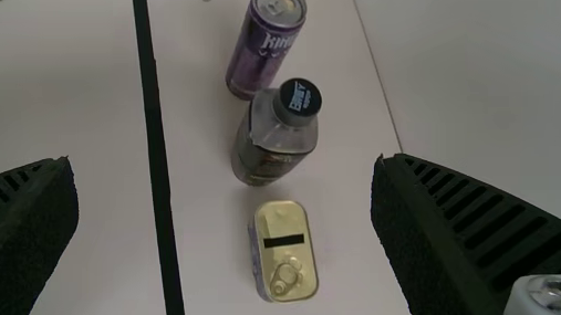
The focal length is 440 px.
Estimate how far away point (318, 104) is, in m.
0.371
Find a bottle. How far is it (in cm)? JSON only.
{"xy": [274, 134], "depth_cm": 39.1}
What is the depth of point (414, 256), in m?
0.088
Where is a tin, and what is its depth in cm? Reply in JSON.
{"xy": [284, 252], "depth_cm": 43.8}
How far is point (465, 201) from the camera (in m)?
0.090
